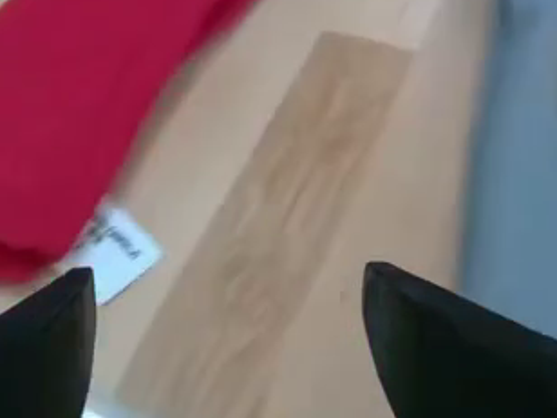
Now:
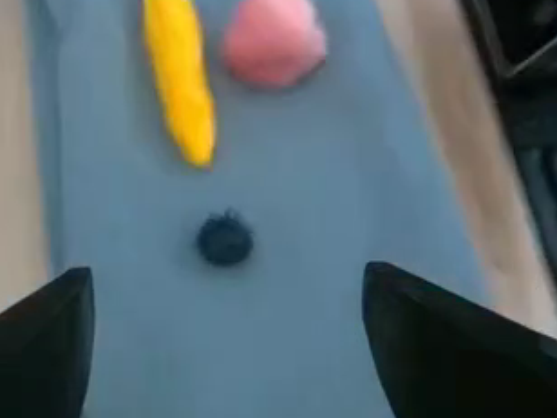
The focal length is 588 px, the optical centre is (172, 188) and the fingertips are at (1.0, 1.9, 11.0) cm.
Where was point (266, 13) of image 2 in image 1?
out of view
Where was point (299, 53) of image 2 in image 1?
out of view
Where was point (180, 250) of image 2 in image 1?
out of view
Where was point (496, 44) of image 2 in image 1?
out of view
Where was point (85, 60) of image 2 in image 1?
[530, 49]
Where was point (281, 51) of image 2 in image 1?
out of view
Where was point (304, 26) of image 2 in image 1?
out of view
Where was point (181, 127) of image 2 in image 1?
out of view
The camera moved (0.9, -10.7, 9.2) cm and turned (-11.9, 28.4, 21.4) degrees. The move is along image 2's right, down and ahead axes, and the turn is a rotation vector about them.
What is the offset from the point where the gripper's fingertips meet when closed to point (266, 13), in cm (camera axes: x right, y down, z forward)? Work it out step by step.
Match in image 1: out of view, so can't triangulate
Estimated depth ≈ 17.4 cm
Right of the camera = (x - centre x) × depth / focal length = (266 - 172) × 17.4 / 588 = 2.8 cm
Down from the camera = (y - centre y) × depth / focal length = (13 - 188) × 17.4 / 588 = -5.2 cm
From the fingertips = (right, down, depth) - fingertips = (2.8, -5.2, 17.4) - (1.0, 1.9, 11.0) = (1.8, -7.1, 6.4) cm
Between the fingers? no
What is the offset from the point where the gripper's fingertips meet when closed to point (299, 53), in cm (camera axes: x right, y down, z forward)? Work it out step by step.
Match in image 1: out of view, so can't triangulate
Estimated depth ≈ 17.7 cm
Right of the camera = (x - centre x) × depth / focal length = (299 - 172) × 17.7 / 588 = 3.8 cm
Down from the camera = (y - centre y) × depth / focal length = (53 - 188) × 17.7 / 588 = -4.1 cm
From the fingertips = (right, down, depth) - fingertips = (3.8, -4.1, 17.7) - (1.0, 1.9, 11.0) = (2.8, -6.0, 6.7) cm
Between the fingers? no
